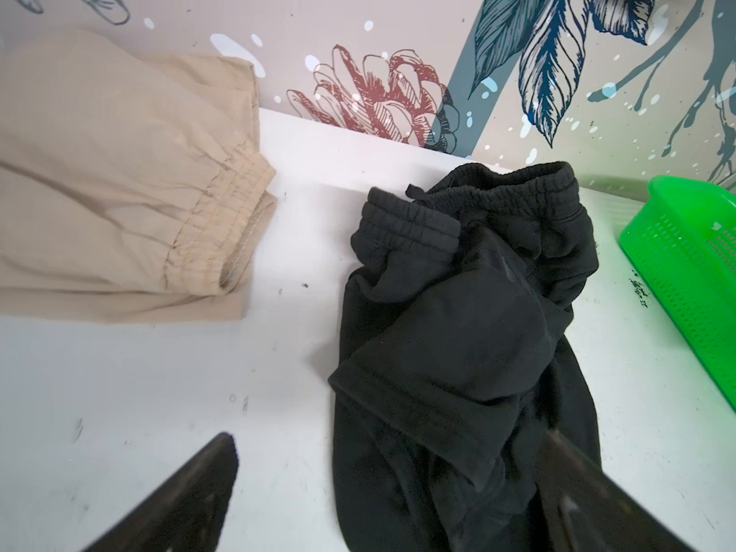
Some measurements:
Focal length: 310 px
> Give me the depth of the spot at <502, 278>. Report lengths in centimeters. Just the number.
24.8
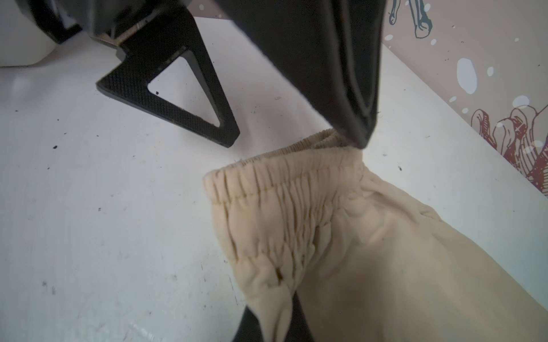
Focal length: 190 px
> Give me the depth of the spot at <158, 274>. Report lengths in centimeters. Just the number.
12.5
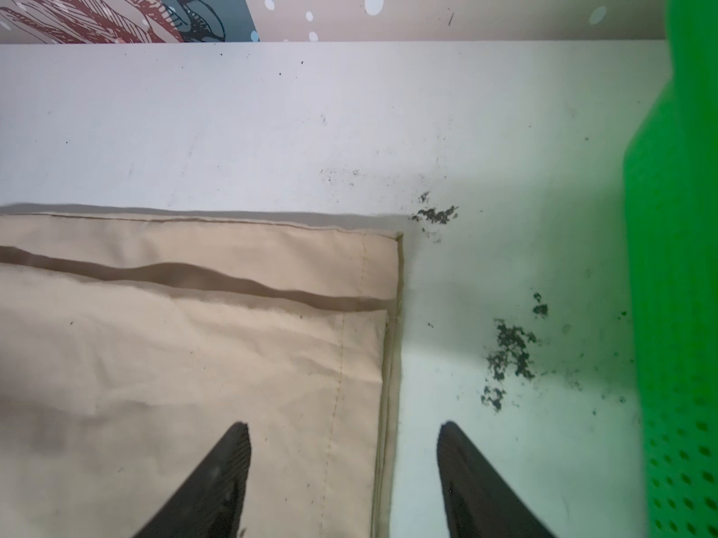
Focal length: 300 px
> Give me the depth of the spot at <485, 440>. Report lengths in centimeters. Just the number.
16.7
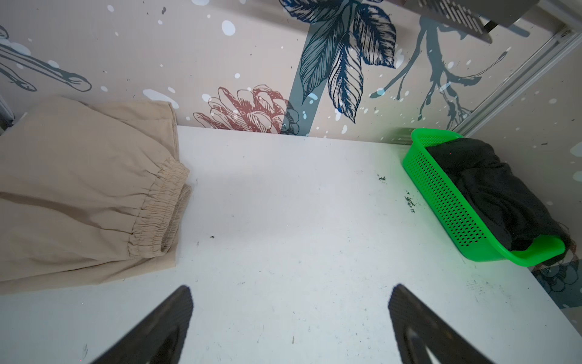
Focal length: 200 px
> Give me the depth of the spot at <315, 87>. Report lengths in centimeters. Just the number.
50.5
